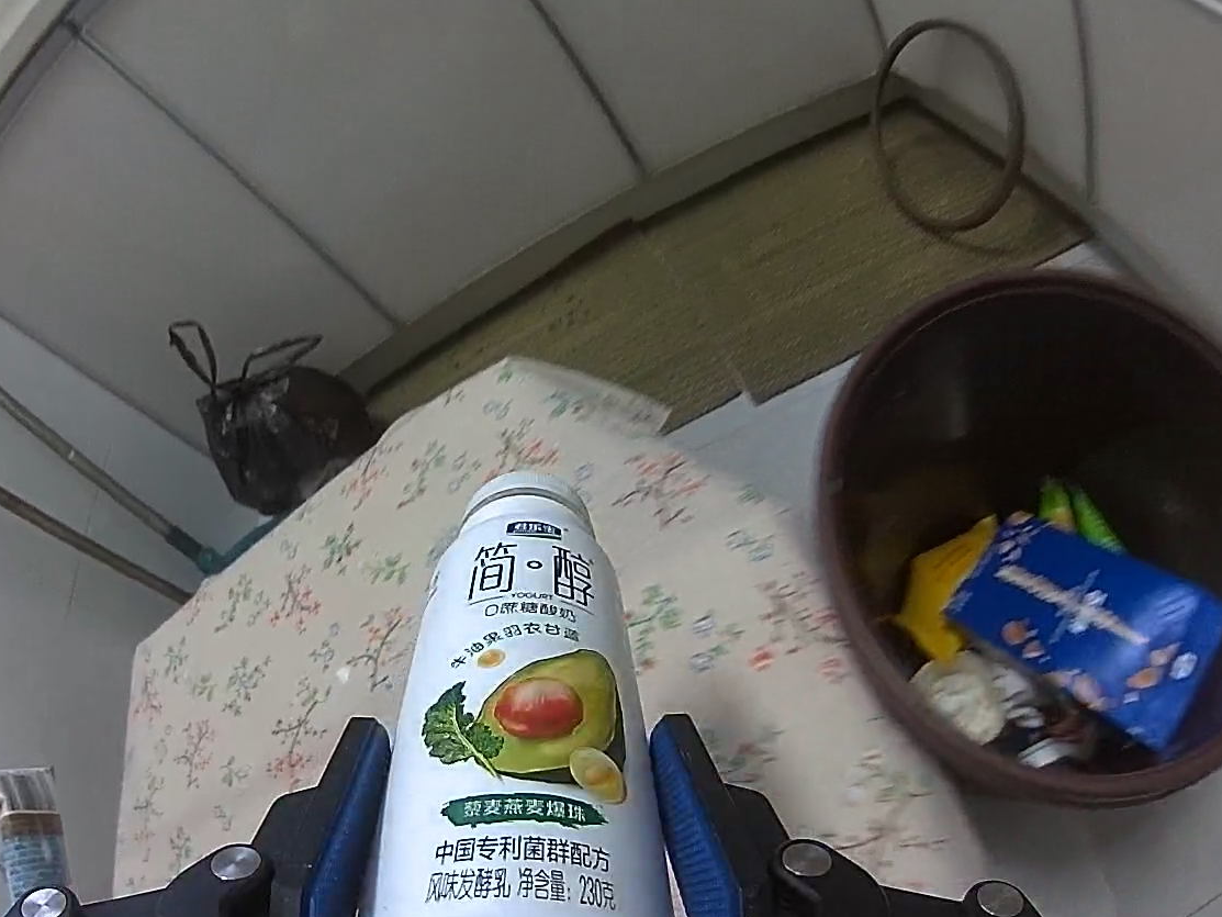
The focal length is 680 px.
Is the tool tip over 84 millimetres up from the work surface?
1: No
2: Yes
2
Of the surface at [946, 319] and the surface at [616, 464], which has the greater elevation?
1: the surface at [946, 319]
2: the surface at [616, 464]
1
